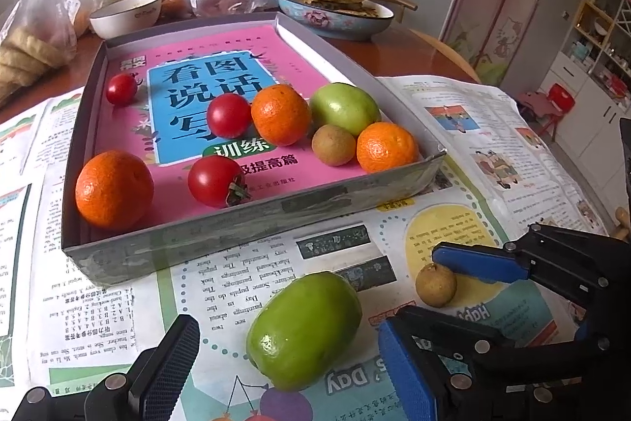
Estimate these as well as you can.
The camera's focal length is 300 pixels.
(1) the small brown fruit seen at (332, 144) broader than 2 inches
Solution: no
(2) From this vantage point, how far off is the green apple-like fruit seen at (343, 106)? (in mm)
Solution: It's roughly 181 millimetres from the lens.
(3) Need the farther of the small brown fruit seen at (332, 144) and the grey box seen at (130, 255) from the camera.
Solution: My answer is the small brown fruit.
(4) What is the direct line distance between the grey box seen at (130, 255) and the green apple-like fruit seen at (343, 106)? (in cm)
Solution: It's about 15.2 centimetres.
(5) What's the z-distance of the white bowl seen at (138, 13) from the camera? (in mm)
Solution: I'd say 286 millimetres.
